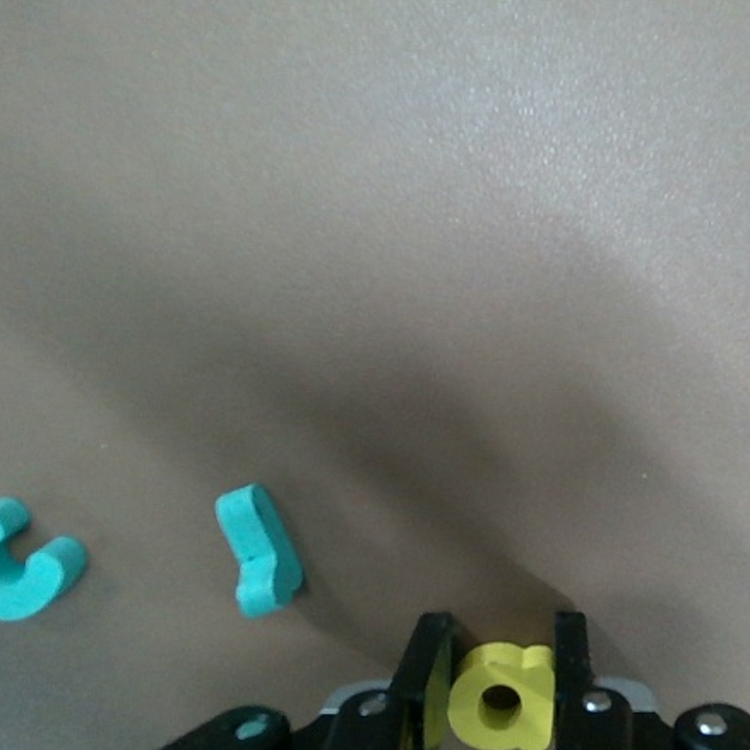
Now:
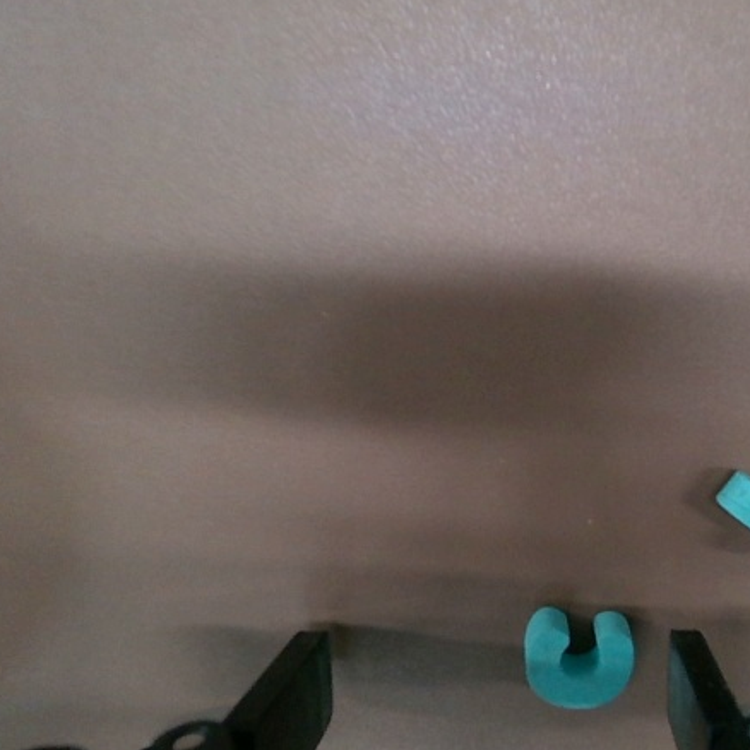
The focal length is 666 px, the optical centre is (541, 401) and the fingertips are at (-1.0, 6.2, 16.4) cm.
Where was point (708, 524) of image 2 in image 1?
[199, 508]
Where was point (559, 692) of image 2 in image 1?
out of view
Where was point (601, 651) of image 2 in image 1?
[28, 568]
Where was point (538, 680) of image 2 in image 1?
out of view
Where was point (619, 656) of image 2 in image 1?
[40, 580]
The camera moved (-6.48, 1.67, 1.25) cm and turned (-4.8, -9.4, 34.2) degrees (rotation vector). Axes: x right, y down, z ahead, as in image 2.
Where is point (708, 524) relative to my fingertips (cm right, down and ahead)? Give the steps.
In image 1: (199, 508)
Lens distortion: small
With the camera's turn undone = (199, 508) rotated by (4.8, 9.4, -34.2) degrees = (419, 580)
Parallax in x = 419 - 708 = -289 px
Pixels from centre = 419 - 541 = -122 px
Depth = (focal length × move right - pixels from centre × move ahead) / parallax = (666 × (-6.48) - (-122) × 1.25) / (-289) = (-4315.68 - (-152.5)) / (-289) = -4163.18 / (-289) = 14.4 cm
Right of the camera = (x - centre x) × depth / focal length = (708 - 541) × 14.4 / 666 = 3.6 cm
Down from the camera = (y - centre y) × depth / focal length = (524 - 401) × 14.4 / 666 = 2.7 cm
Offset = (right, down, depth) - fingertips = (3.6, 2.7, 14.4) - (-1.0, 6.2, 16.4) = (4.6, -3.5, -2.0) cm
Would the fingertips close on that exact spot? no
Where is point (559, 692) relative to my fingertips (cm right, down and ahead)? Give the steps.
In image 1: out of view, so can't triangulate
Estimated depth ≈ 14.8 cm
Right of the camera = (x - centre x) × depth / focal length = (559 - 541) × 14.8 / 666 = 0.4 cm
Down from the camera = (y - centre y) × depth / focal length = (692 - 401) × 14.8 / 666 = 6.5 cm
Offset = (right, down, depth) - fingertips = (0.4, 6.5, 14.8) - (-1.0, 6.2, 16.4) = (1.4, 0.3, -1.6) cm
Would the fingertips close on that exact spot? yes
